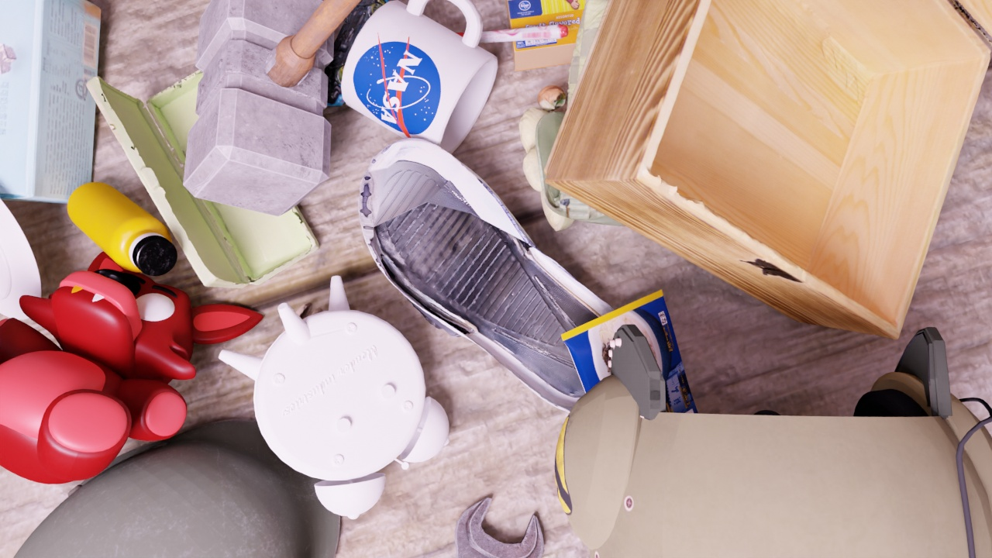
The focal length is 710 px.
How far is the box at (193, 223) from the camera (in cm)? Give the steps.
Opposite edges: (98, 77), (226, 287)
Physical span ≈ 19.9 cm
Span in pixels = sqrt((226 - 98)^2 + (287 - 77)^2) = 246 px
Distance from the camera = focal length * physical span / span in pixels = 710 * 19.9 / 246 = 57.4 cm
